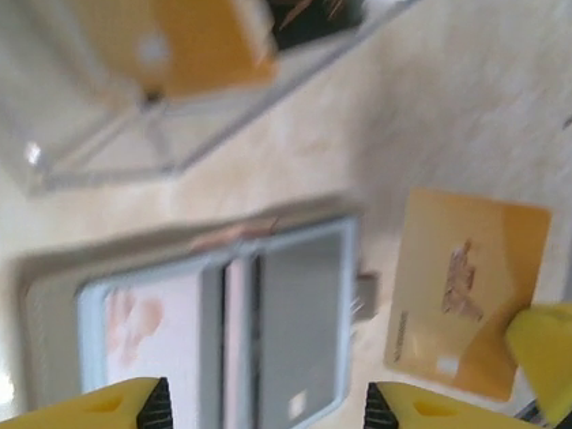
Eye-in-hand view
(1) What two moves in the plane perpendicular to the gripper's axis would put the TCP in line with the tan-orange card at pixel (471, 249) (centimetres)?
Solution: 8.3 cm right, 3.9 cm down.
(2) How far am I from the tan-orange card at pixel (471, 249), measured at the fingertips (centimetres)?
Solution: ~15.2 cm.
